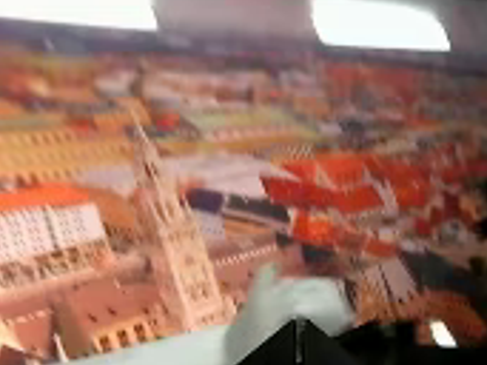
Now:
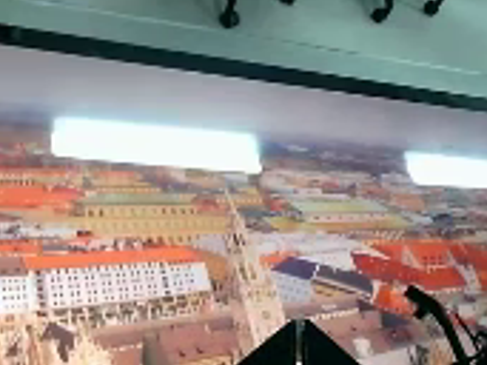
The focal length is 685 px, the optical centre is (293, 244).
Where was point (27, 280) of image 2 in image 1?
out of view
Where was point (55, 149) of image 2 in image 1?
out of view
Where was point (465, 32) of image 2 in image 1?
out of view
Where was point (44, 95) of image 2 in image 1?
out of view
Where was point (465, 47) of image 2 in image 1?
out of view
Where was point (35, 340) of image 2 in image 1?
out of view
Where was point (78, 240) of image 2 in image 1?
out of view
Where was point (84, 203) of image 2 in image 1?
out of view
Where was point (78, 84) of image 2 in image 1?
out of view
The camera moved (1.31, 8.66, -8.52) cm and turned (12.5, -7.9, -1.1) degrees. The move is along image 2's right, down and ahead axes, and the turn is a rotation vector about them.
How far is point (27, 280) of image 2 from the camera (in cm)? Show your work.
Same point in image 1: out of view, so can't triangulate
Depth by eye ≈ 69.4 cm
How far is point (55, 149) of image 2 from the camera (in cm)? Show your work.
Same point in image 1: out of view, so can't triangulate
Depth by eye ≈ 81.2 cm
